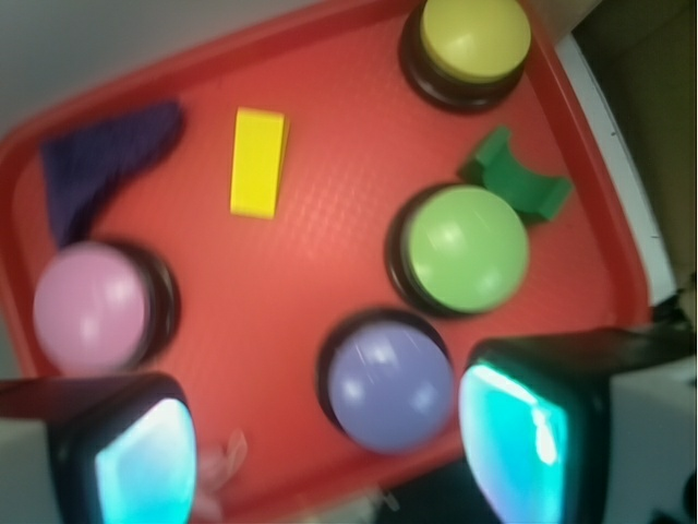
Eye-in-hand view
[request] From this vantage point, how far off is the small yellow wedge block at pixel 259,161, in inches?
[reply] About 8.7 in from the camera.
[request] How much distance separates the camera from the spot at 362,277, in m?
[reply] Somewhere near 0.235 m.
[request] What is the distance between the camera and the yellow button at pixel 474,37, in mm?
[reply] 206 mm or so.
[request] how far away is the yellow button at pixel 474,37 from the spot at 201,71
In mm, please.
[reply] Roughly 175 mm.
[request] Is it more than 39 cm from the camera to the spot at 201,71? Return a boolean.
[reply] False
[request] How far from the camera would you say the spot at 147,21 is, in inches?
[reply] Roughly 9.5 in from the viewpoint.
